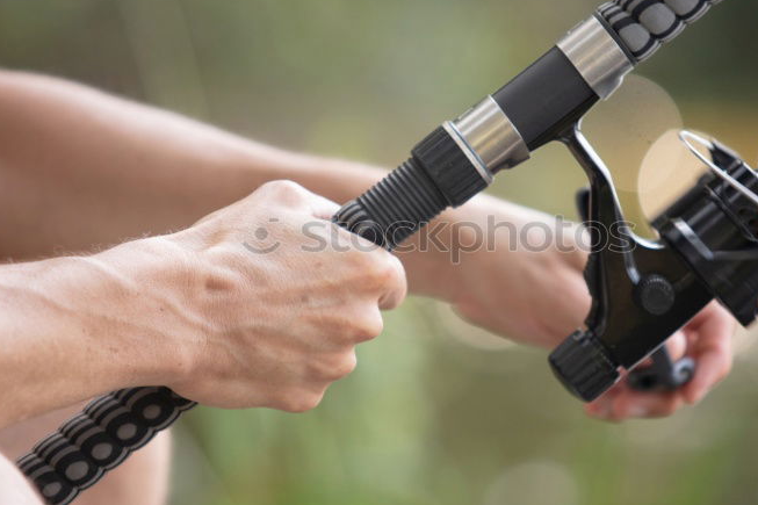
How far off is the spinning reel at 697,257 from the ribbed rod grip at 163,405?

Somewhere around 23.3 centimetres.

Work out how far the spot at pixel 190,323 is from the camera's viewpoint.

It's 66.0 centimetres away.

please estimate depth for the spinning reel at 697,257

69.8 centimetres, roughly.

